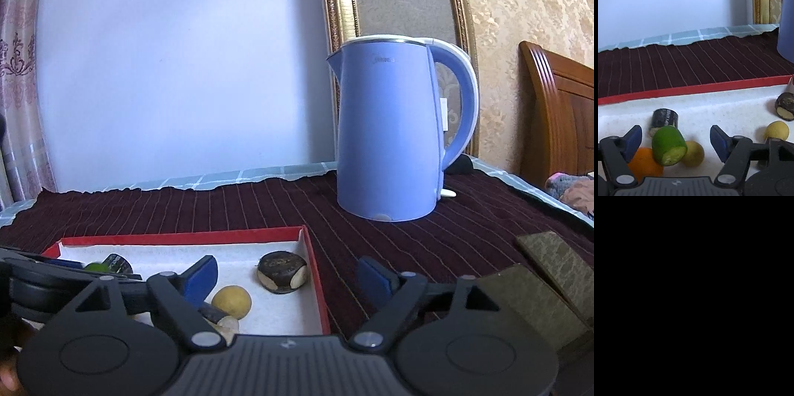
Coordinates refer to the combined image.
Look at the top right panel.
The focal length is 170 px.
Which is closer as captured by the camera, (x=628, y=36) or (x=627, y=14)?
(x=627, y=14)

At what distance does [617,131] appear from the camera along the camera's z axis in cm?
22.5

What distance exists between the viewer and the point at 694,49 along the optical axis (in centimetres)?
40.5

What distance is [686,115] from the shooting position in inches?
9.46

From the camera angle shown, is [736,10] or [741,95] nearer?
[741,95]

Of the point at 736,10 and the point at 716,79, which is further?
the point at 736,10

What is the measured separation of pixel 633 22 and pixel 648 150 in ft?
2.398

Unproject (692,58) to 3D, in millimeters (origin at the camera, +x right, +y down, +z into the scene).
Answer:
(-6, -88, 374)

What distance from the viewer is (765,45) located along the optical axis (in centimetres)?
39.8

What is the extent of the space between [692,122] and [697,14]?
0.625 meters

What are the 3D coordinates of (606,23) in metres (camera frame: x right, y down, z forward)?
(-0.432, -0.366, 0.712)

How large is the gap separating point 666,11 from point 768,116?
665 millimetres

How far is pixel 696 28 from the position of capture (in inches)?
29.49

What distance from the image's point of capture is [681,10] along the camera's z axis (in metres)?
0.695

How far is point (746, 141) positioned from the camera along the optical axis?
0.101 metres

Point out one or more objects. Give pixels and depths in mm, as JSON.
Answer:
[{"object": "yellow fruit", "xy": [694, 153], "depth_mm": 171}, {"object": "red-rimmed white tray", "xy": [692, 88], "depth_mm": 238}, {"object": "green cut fruit", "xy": [669, 146], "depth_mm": 131}, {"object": "maroon striped cloth", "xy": [655, 67], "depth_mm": 355}]

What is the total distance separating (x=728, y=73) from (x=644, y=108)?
0.535 feet

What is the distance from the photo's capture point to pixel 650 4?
2.199 ft
